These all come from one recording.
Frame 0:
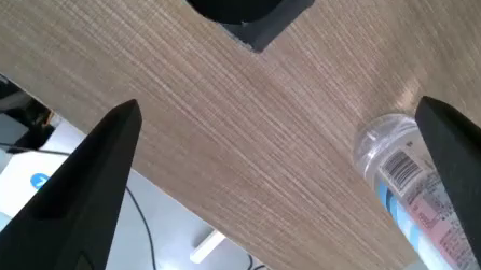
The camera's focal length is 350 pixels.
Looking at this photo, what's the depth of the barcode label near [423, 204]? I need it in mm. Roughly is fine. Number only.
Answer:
181
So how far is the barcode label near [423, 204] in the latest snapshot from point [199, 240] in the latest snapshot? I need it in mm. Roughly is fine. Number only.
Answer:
1182
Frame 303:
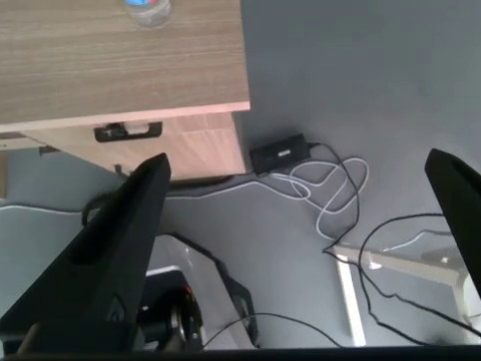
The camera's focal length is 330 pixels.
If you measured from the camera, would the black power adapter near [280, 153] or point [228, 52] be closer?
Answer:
point [228, 52]
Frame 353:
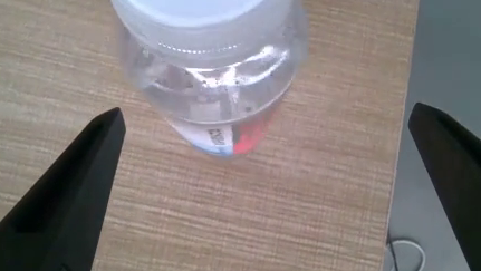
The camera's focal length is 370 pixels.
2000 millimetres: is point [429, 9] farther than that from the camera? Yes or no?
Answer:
No
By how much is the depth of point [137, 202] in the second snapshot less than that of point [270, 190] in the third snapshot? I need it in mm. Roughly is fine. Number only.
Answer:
162
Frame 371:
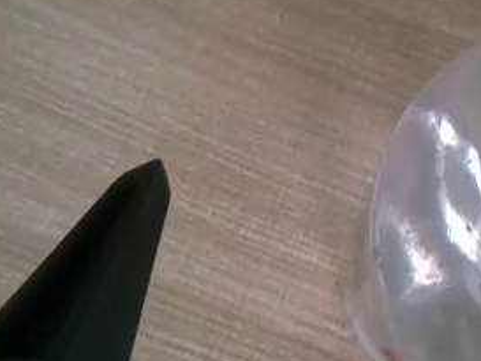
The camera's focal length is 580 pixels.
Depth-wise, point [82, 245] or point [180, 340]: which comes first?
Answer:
point [82, 245]
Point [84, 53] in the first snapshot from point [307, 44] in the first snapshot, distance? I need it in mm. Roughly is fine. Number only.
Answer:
141
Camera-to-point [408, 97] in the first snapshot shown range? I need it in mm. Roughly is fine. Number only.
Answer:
249
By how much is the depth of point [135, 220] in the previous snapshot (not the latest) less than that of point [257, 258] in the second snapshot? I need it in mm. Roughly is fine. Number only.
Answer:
924
